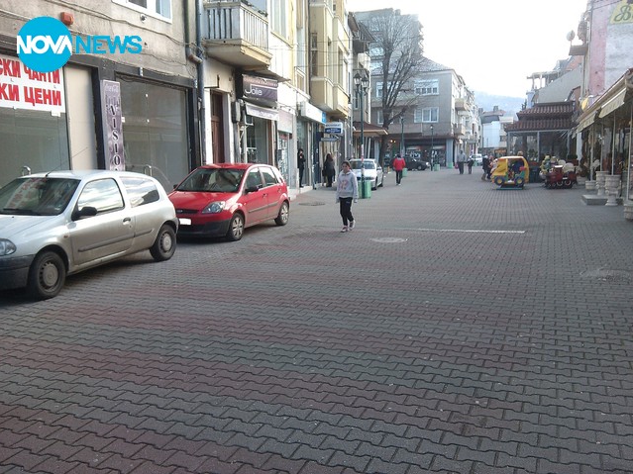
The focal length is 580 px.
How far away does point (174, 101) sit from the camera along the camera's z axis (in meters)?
16.5

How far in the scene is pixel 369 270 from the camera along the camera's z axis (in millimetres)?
8938

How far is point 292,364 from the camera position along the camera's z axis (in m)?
4.87

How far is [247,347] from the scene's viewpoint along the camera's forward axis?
17.5ft

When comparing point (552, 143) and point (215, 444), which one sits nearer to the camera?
point (215, 444)

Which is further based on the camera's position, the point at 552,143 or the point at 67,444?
the point at 552,143

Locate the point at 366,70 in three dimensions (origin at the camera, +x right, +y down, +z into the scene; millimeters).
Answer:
(4153, -13951, 48659)

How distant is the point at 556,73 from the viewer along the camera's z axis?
7165cm

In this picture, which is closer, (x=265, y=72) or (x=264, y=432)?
(x=264, y=432)

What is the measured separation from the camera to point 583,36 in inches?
1425

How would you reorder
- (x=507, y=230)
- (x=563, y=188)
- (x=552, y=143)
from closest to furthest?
(x=507, y=230), (x=563, y=188), (x=552, y=143)

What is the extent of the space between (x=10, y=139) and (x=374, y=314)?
8.47 meters

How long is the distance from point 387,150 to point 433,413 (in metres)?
70.4

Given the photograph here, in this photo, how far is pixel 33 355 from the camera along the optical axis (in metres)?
5.20

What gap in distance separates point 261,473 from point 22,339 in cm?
355

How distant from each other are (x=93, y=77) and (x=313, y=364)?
10736mm

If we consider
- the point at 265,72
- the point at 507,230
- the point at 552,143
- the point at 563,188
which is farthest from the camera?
the point at 552,143

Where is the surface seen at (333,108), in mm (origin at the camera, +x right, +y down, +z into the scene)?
(929, -7097, 31985)

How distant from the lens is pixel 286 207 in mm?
15218

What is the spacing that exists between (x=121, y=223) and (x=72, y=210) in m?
1.00

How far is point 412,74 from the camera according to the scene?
184 ft

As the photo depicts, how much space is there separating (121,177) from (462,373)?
21.3 ft

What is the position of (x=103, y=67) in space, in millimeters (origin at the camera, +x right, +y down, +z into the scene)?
(-4830, -3842, 13160)
